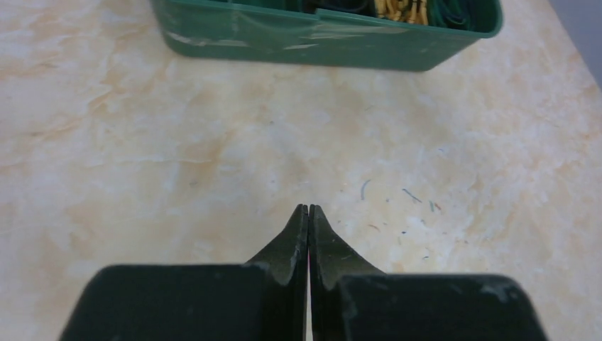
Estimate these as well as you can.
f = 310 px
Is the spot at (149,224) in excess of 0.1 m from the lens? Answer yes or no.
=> Yes
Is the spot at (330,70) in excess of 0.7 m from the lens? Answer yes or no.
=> No
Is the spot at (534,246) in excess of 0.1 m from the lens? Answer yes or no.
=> Yes
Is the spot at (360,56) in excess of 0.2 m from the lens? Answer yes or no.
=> Yes
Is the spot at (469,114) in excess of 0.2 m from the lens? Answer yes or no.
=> Yes
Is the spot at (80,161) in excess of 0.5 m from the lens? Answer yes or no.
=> No
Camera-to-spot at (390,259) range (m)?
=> 0.291 m
